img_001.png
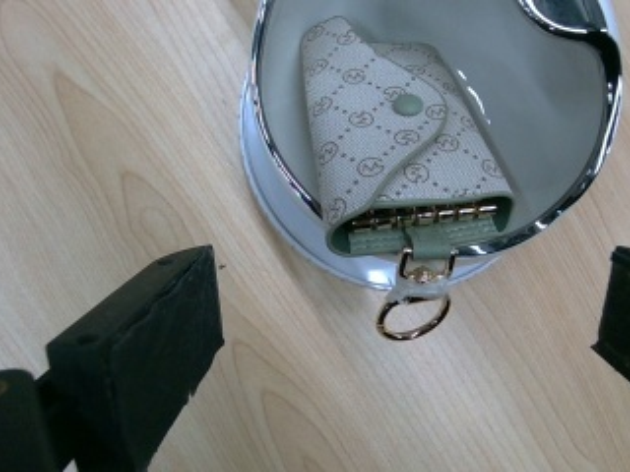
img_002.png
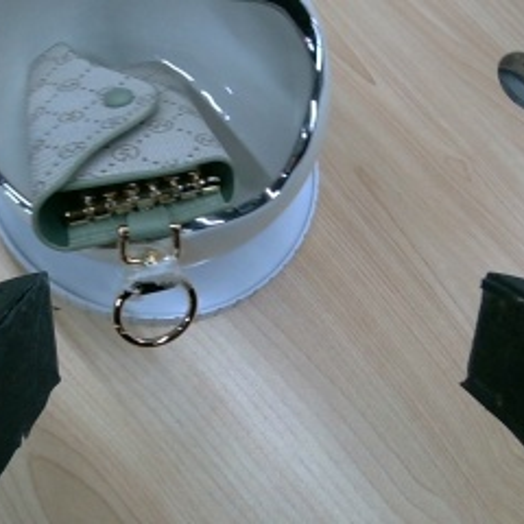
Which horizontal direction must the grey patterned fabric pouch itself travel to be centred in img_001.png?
left

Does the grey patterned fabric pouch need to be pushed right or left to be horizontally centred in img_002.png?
right

